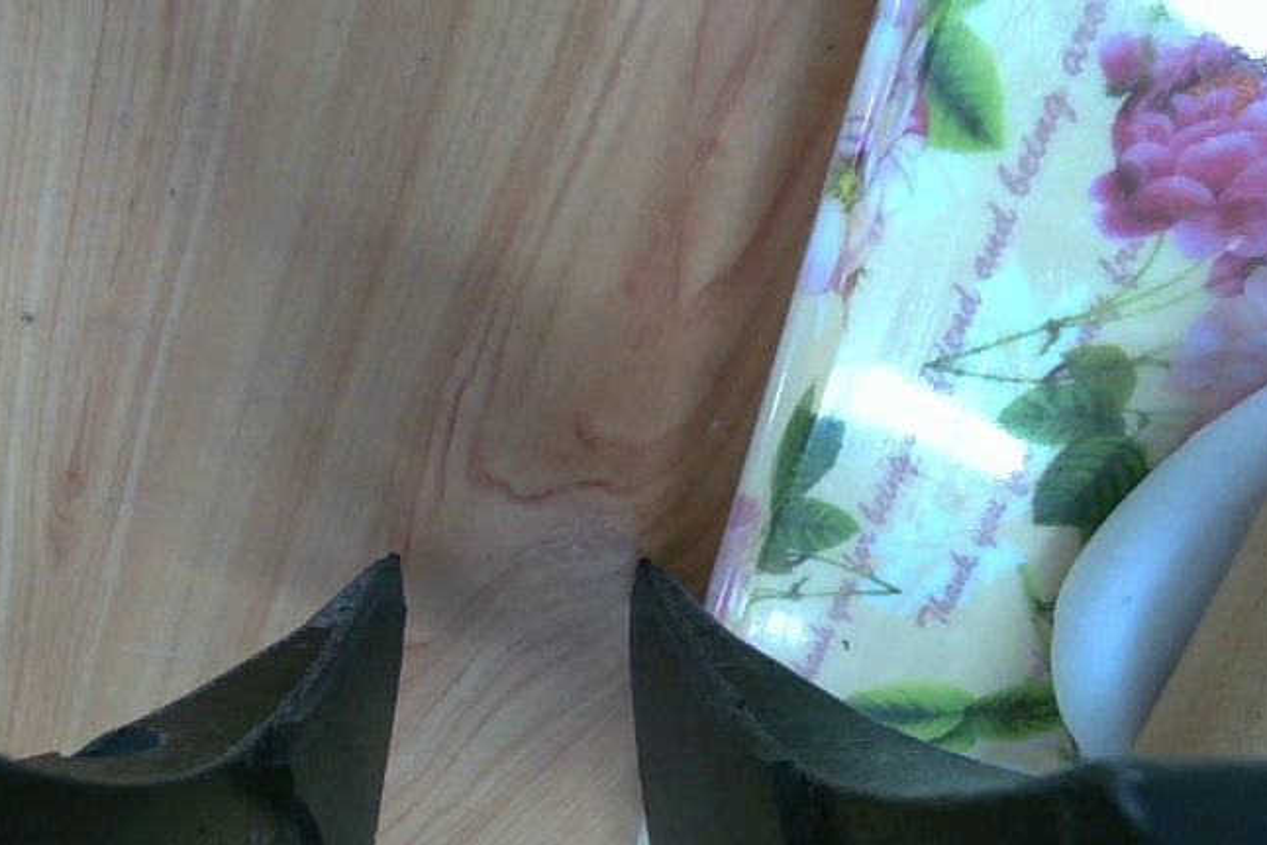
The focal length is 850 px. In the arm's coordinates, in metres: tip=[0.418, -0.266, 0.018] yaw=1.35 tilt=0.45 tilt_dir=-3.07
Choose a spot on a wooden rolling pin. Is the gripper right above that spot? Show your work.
Wooden rolling pin: at (1252, 695)
Where the gripper would land: (519, 567)
Error right in the picture ≈ 0.104 m
Error up in the picture ≈ 0.008 m (as if seen from straight overhead; perspective puts the point's pixel below the landing spot)
Picture right, in the arm's axes = (cos(yaw), sin(yaw)) = (cos(1.35), sin(1.35)) = (0.219, 0.976)
Picture up, in the arm's axes = (-sin(yaw), cos(yaw)) = (-0.976, 0.219)
Move = error right * picture right + error up * picture up = 0.104 * (0.219, 0.976) + 0.008 * (-0.976, 0.219) = (0.015, 0.103) m
New position = tip + move = (0.418, -0.266) + (0.015, 0.103) = (0.433, -0.163) m
Length of the move = sqrt(0.015^2 + 0.103^2) = 0.104 m
Lined up (within 0.02 m)? 0.104 >= 0.02, so no
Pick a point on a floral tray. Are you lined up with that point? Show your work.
Floral tray: at (1073, 269)
Where the gripper would land: (519, 567)
Error right in the picture ≈ 0.076 m
Error up in the picture ≈ 0.058 m
Picture right, in the arm's axes = (cos(yaw), sin(yaw)) = (cos(1.35), sin(1.35)) = (0.219, 0.976)
Picture up, in the arm's axes = (-sin(yaw), cos(yaw)) = (-0.976, 0.219)
Move = error right * picture right + error up * picture up = 0.076 * (0.219, 0.976) + 0.058 * (-0.976, 0.219) = (-0.040, 0.087) m
New position = tip + move = (0.418, -0.266) + (-0.040, 0.087) = (0.378, -0.179) m
Length of the move = sqrt((-0.040)^2 + 0.087^2) = 0.096 m
Lined up (within 0.02 m)? 0.096 >= 0.02, so no
